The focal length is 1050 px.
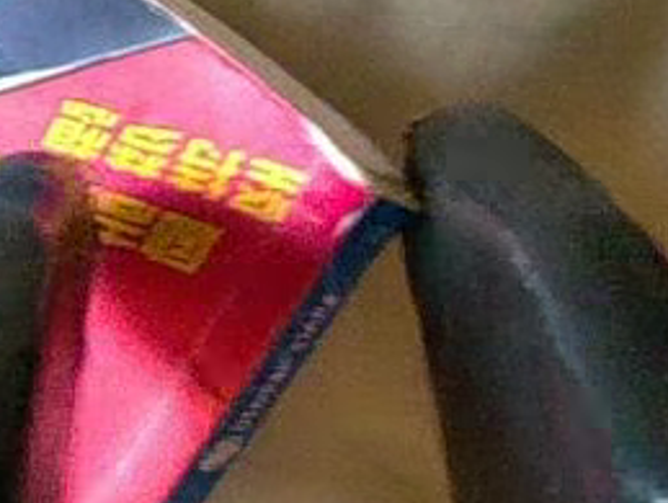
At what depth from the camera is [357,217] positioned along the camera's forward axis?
4.23 inches

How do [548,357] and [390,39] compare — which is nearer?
[548,357]

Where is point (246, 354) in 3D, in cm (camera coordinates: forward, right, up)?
(11.0, -1.0, -1.1)

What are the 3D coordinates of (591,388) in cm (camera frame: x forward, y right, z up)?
(6.3, 1.5, -0.8)

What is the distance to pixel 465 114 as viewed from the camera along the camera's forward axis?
104 millimetres

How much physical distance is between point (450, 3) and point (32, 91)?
0.048 m

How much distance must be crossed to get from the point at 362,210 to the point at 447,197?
0.059 feet

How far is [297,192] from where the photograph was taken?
4.26 inches

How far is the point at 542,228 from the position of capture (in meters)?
0.074

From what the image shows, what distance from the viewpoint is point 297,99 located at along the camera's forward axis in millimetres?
111

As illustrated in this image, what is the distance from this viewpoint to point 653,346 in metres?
0.063

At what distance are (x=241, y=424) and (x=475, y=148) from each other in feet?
0.133

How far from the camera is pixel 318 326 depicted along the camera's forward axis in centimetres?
11.1

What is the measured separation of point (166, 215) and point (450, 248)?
36 mm

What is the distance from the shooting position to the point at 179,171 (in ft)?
0.363

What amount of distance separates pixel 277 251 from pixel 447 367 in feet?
0.087

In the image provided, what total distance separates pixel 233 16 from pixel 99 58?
0.61 inches

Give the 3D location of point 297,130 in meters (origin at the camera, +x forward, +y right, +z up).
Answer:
(0.109, -0.004, 0.013)

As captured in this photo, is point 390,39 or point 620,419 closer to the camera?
point 620,419

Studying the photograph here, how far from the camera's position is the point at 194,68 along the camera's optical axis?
11.2cm
